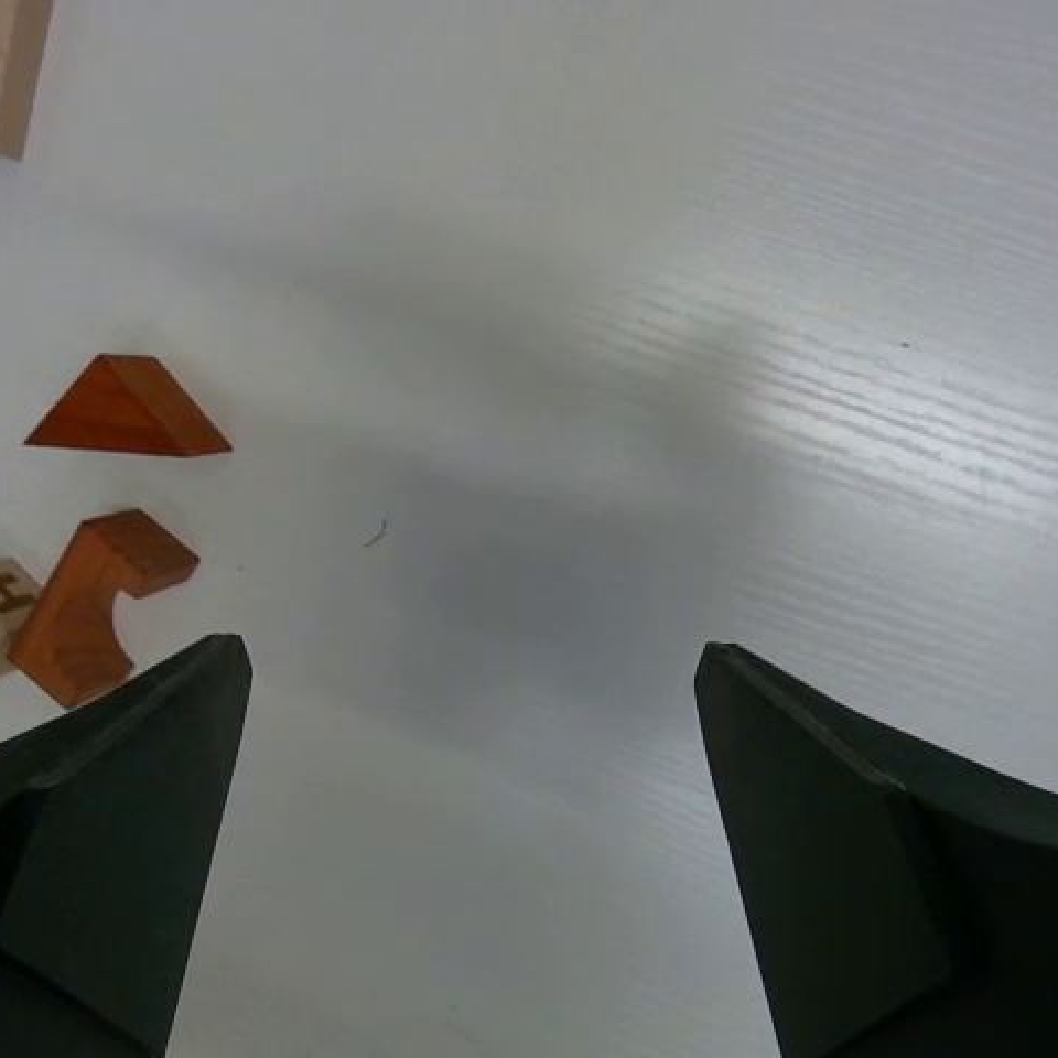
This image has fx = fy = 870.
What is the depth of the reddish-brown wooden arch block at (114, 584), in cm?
28.3
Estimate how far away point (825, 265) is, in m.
0.23
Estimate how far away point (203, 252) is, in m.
0.27
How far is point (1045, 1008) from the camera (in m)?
0.06
